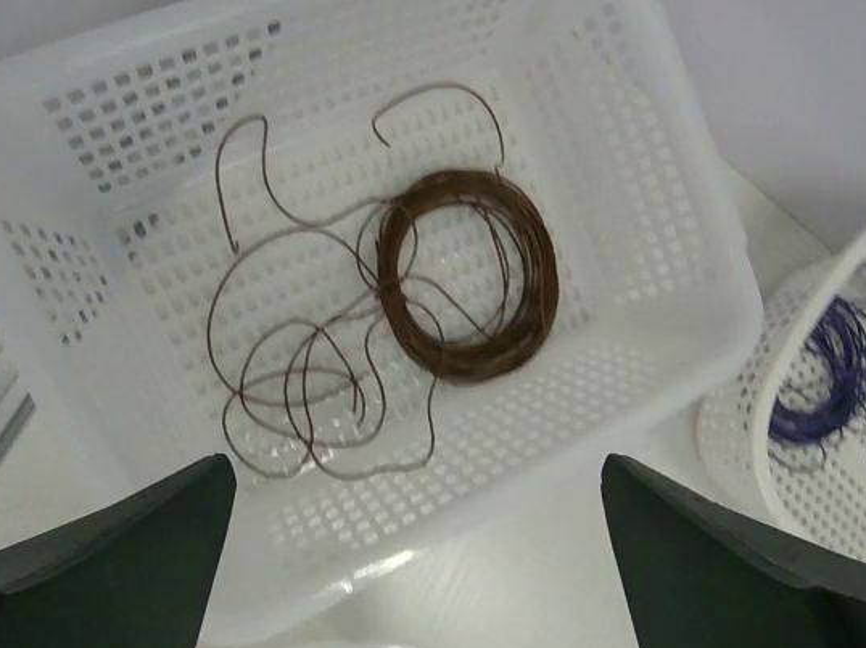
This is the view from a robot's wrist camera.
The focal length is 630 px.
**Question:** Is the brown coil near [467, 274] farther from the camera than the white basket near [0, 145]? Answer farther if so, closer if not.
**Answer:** Farther

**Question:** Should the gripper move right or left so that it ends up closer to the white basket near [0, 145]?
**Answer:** Left

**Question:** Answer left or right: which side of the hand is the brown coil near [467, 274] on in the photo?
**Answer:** Right

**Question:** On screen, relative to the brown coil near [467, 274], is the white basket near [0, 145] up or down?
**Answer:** Up

